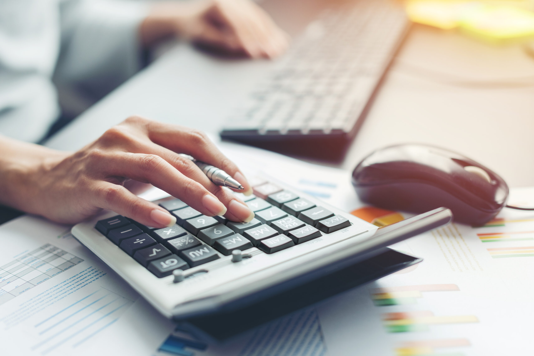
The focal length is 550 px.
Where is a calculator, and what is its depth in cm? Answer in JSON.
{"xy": [240, 250], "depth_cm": 27.5}
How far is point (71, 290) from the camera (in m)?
0.28
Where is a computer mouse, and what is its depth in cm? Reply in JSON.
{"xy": [430, 182], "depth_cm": 33.2}
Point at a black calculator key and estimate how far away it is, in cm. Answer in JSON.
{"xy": [167, 266], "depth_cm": 26.3}
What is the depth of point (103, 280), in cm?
28.7
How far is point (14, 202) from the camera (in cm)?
35.6
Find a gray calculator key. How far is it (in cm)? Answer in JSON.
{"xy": [232, 244], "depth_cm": 27.7}
